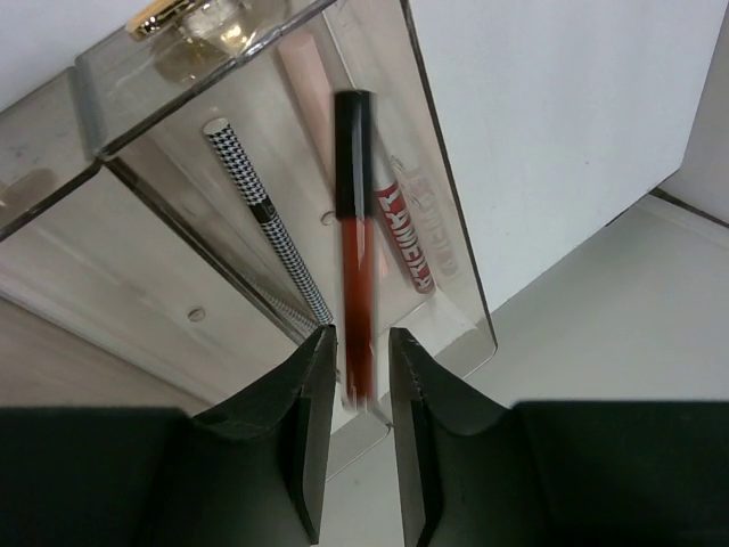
If the houndstooth pencil at (267, 229) were packed so it is in the same image column as the red-lettered tube at (406, 235), would that mean pushing it right?
Answer:
yes
Suppose the red-lettered tube at (406, 235) gets carried past the houndstooth pencil at (267, 229) to its far side. Would it go left or right across the image?
Answer:
left
Which of the red-lettered tube at (406, 235) or the red pencil at (353, 229) would a ball rolled straight from the camera at constant speed hit first, if aimed at each in turn?
Answer:
the red pencil
